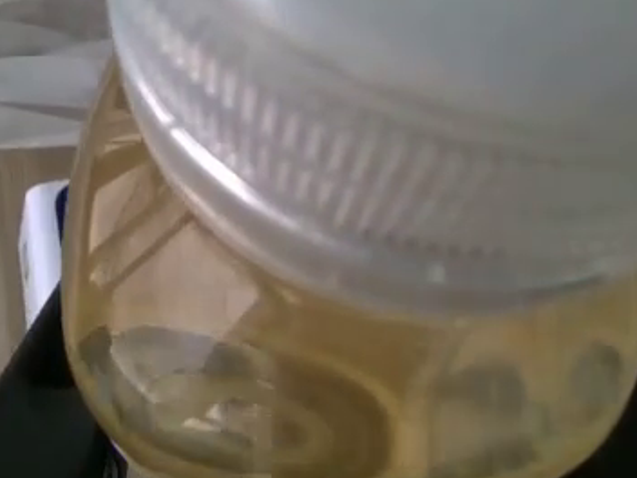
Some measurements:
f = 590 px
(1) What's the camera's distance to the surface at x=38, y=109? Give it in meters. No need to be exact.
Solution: 0.31 meters
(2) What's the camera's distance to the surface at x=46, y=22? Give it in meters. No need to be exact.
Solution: 0.35 meters
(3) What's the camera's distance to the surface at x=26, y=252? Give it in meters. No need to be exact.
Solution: 0.26 meters
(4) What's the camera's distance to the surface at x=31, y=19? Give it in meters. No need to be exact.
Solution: 0.35 meters
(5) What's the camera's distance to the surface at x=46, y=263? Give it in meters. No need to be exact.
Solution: 0.24 meters
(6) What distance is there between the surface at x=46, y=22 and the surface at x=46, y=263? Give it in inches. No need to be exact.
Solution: 8 inches
